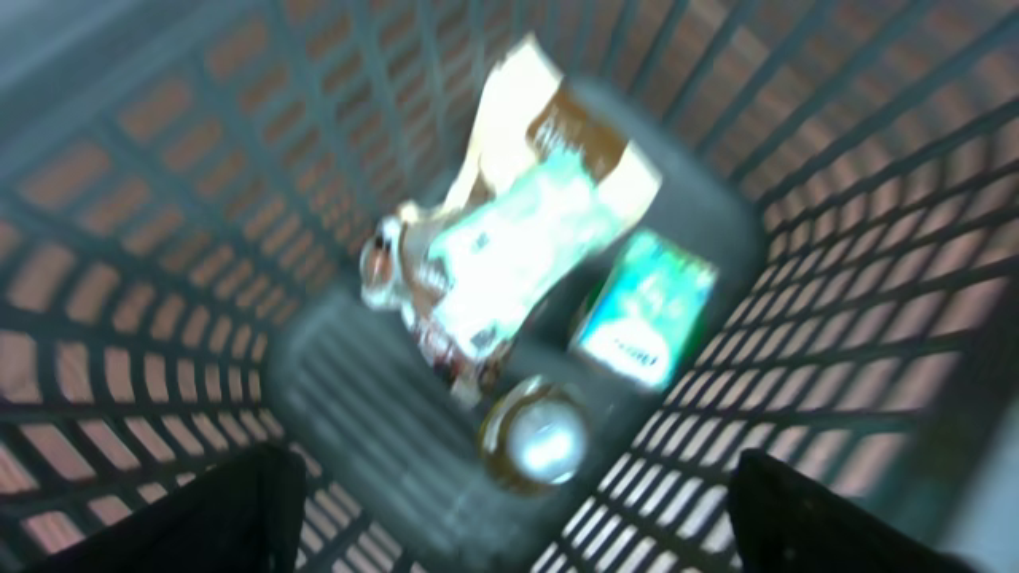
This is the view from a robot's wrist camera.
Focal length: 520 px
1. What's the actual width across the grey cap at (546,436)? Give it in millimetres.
The real-world width of the grey cap at (546,436) is close to 31 millimeters.
